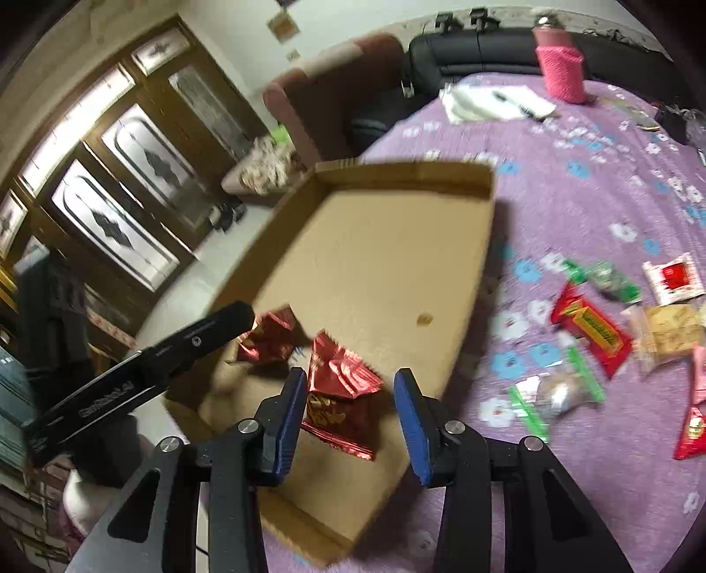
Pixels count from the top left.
Looking at point 377,221 and point 274,531, the one further back is point 377,221.
Looking at point 141,223 and point 467,216, the one further back is point 141,223.
Looking at point 469,155 and point 306,136, the one further back is point 306,136.
